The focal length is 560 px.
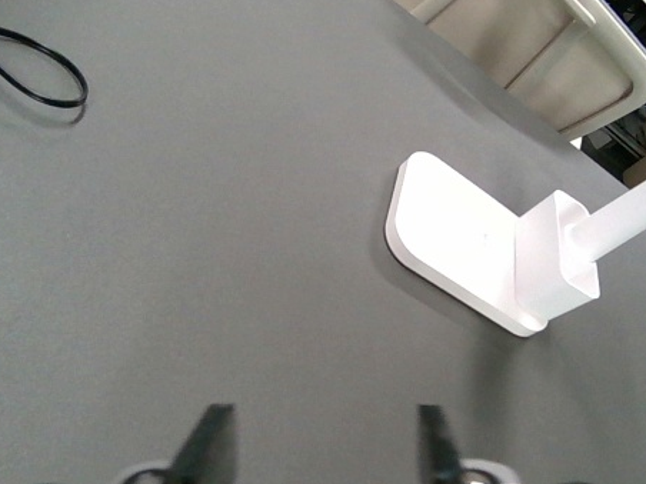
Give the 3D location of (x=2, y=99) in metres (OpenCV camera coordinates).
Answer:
(-0.175, -0.078, 0.309)

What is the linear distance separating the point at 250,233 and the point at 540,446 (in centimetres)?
26.6

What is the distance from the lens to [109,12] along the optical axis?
38.1 cm

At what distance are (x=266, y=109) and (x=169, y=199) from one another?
122 mm

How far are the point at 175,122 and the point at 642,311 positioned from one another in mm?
523

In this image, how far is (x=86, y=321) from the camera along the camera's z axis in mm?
276

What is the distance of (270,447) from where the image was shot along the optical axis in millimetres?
295

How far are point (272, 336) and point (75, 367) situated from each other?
4.23 inches

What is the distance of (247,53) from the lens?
43.7 centimetres

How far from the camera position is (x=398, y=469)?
1.082 feet

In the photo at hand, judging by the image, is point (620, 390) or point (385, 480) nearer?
point (385, 480)

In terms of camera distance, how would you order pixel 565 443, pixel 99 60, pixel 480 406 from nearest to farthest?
pixel 99 60 < pixel 480 406 < pixel 565 443

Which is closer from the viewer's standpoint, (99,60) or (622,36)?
(99,60)

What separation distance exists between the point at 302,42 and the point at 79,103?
0.722ft

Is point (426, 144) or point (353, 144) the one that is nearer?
point (353, 144)

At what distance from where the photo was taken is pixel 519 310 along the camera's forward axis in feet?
1.436

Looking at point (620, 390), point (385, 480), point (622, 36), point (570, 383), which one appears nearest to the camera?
point (385, 480)

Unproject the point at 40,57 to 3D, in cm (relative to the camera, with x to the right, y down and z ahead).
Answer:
(-16.7, -10.9, 33.5)

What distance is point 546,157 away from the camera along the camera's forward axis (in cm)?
63.7

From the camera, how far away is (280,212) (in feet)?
1.237

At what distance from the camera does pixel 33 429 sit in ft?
0.795

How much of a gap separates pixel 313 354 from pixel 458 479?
0.226m

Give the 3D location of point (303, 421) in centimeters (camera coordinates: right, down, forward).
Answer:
(-1.1, 10.2, 31.2)
